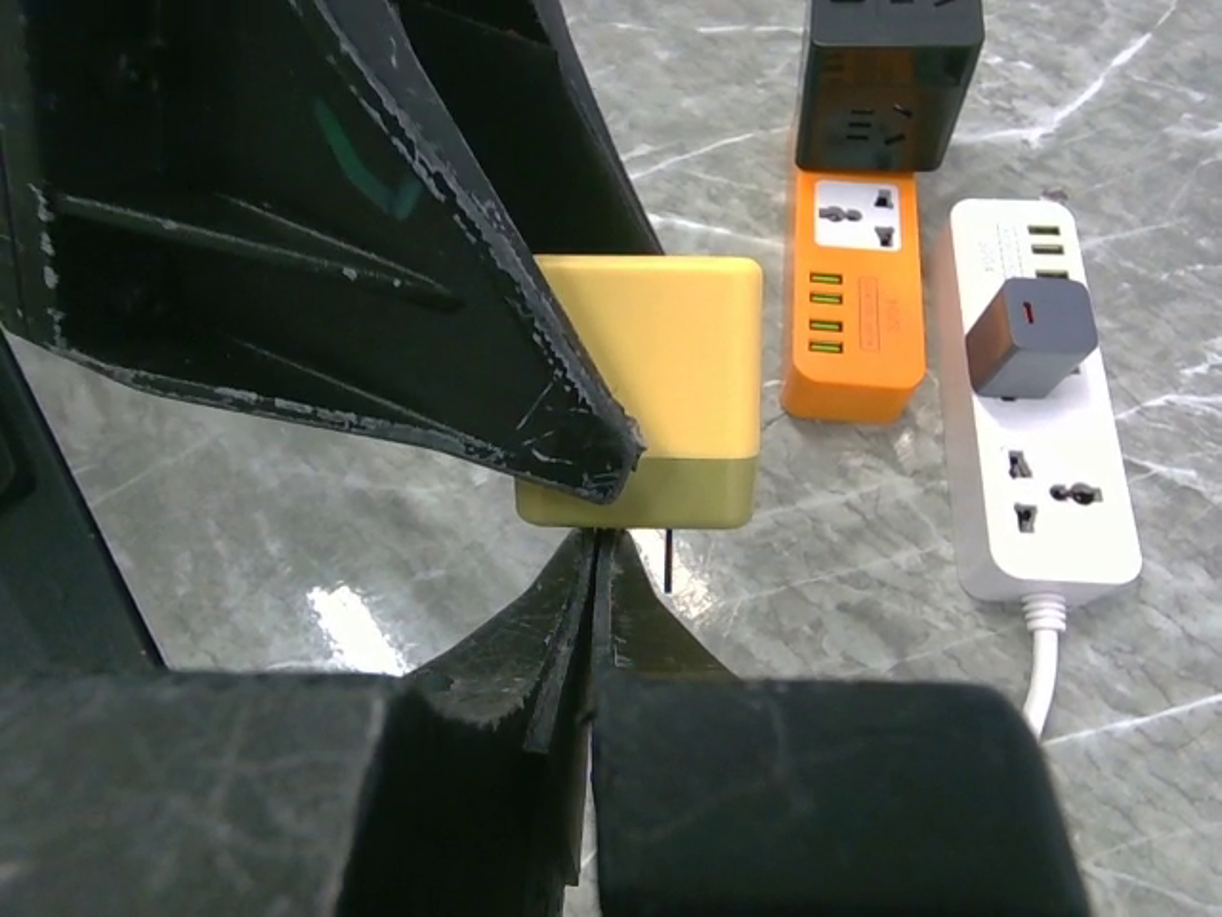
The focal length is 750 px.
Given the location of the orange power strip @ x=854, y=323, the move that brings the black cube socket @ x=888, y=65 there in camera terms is 0.6cm to the left, 8.8cm down and 2.1cm forward.
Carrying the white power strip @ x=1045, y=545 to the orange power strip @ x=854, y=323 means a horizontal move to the left in the frame.
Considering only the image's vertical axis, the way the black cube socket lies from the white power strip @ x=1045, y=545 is up.
